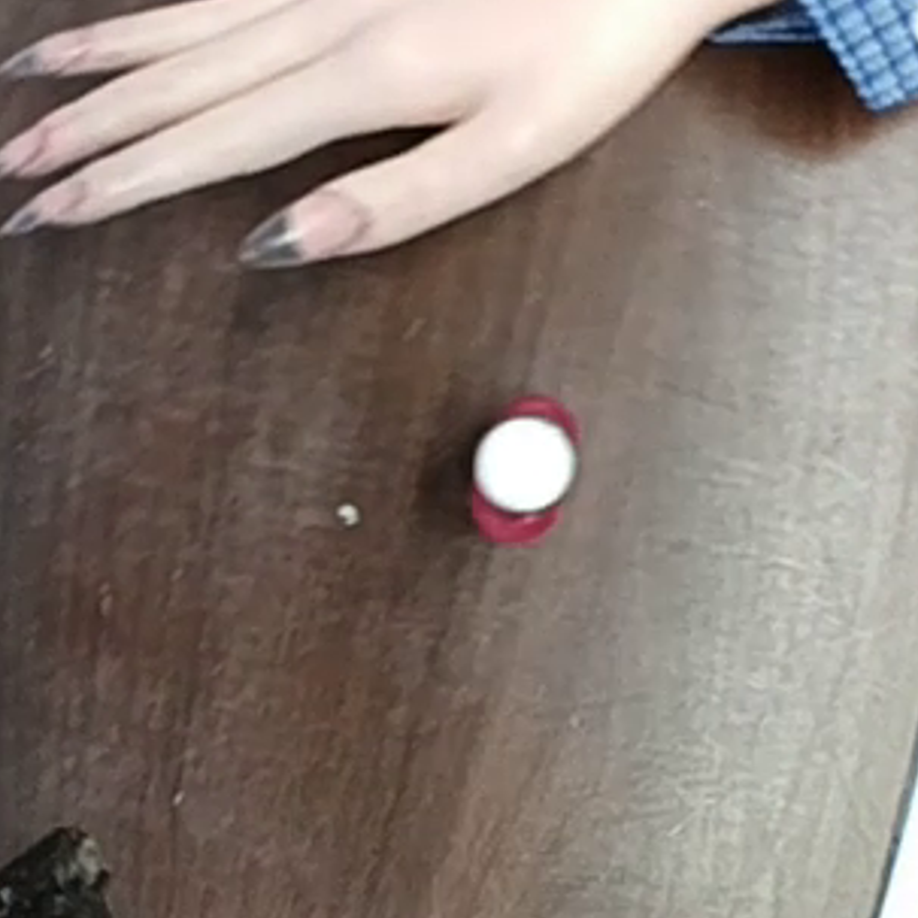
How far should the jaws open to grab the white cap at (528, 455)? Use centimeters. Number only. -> 2.0
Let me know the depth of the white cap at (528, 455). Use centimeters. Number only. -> 20.1
